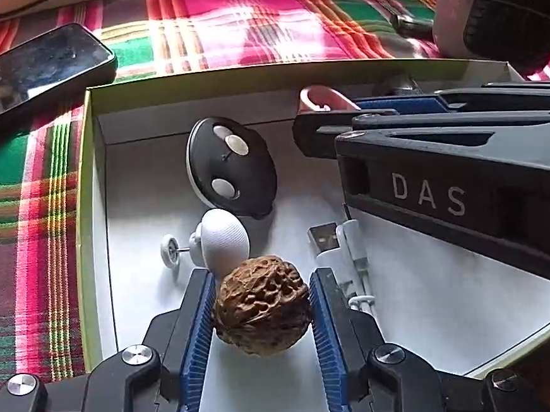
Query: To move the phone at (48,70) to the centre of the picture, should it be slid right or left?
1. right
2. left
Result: 1. right
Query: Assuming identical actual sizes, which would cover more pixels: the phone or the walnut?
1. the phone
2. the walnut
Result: 2. the walnut
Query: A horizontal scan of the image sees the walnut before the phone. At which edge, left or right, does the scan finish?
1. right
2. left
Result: 2. left
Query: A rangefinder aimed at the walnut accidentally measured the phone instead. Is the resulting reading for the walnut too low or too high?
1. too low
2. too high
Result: 2. too high
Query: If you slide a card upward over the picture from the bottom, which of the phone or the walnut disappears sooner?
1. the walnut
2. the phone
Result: 1. the walnut
